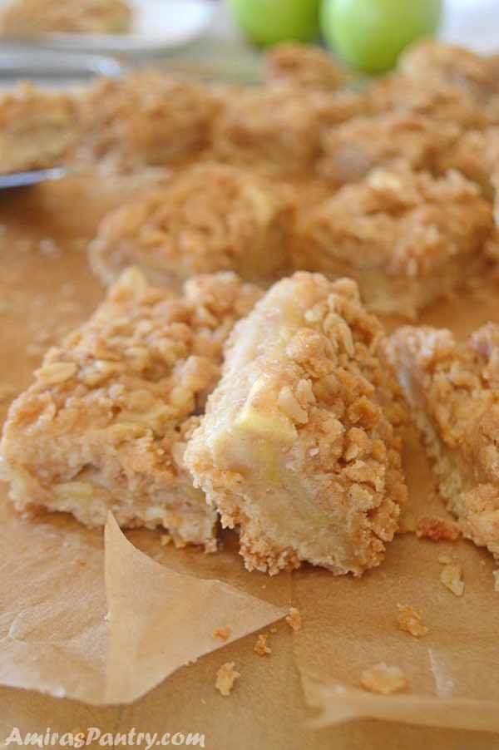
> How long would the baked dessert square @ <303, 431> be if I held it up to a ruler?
About 5.8 cm
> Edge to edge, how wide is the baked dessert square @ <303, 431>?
About 4.0 cm
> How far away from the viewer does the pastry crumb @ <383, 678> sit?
About 20.9 cm
